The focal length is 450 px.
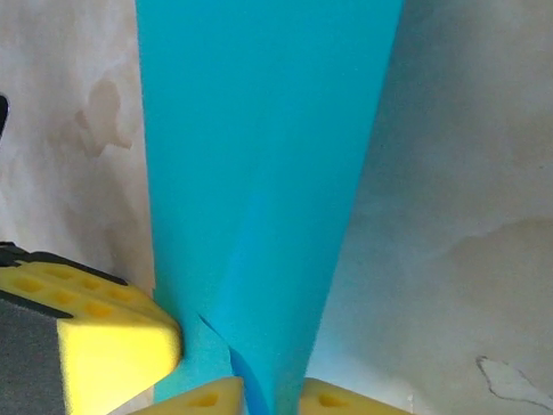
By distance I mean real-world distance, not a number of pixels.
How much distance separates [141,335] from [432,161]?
0.10m

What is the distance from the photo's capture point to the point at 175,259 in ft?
0.47

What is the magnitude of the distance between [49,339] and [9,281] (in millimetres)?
29

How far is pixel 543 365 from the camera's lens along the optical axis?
76 millimetres

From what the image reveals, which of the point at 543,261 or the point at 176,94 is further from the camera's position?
the point at 176,94

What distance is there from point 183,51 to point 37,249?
183 mm

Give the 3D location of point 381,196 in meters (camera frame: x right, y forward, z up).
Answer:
(0.022, 0.094, 0.002)

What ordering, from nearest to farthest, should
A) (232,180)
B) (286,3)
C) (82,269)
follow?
(286,3), (232,180), (82,269)

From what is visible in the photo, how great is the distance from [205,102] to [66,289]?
0.258 ft

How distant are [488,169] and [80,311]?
4.68 inches

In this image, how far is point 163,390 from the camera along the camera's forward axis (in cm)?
16.3

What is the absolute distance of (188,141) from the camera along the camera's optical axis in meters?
0.13

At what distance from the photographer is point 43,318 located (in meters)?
0.12

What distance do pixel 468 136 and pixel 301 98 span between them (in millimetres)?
35

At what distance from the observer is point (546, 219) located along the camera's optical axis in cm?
7.3

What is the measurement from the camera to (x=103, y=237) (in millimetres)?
188

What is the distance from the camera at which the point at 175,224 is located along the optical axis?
14.0 centimetres

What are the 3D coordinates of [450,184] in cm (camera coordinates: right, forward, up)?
(3.2, 8.3, 0.4)

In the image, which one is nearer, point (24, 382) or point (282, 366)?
point (282, 366)

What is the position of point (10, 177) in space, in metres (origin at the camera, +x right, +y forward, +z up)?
(-0.160, 0.266, 0.018)

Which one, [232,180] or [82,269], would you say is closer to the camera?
[232,180]

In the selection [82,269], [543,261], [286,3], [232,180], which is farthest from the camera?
[82,269]

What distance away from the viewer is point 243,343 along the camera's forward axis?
0.389ft
